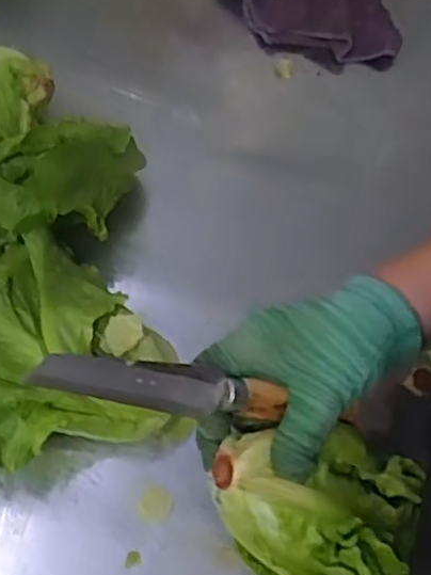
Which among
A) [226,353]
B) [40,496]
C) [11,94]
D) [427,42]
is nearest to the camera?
[226,353]

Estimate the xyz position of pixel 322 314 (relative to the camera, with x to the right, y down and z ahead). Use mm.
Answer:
(57, 14, 389)

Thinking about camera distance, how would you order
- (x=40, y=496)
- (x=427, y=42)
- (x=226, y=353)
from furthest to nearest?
(x=427, y=42) → (x=40, y=496) → (x=226, y=353)

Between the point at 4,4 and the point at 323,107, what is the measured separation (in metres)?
0.41

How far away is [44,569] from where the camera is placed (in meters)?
0.44

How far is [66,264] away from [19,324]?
0.173ft

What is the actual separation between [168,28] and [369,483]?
2.012 ft

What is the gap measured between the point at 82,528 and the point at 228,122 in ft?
2.58

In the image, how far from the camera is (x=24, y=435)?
40.7 centimetres

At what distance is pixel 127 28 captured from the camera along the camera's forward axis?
0.81m

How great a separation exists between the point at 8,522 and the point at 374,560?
8.97 inches

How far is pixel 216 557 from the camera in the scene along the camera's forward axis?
452 millimetres

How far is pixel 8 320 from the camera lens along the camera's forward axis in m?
0.43

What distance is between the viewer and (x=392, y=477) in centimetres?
40.2

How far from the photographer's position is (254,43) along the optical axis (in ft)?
2.14

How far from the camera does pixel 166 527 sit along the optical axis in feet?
1.50

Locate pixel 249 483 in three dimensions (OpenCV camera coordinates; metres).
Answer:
(0.016, 0.098, 0.363)

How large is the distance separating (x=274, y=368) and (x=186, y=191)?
988mm

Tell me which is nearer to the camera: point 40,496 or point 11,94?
point 40,496

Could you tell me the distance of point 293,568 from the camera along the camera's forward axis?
369 mm

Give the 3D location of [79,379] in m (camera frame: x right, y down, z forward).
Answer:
(-0.062, 0.041, 0.314)

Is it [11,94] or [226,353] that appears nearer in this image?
[226,353]
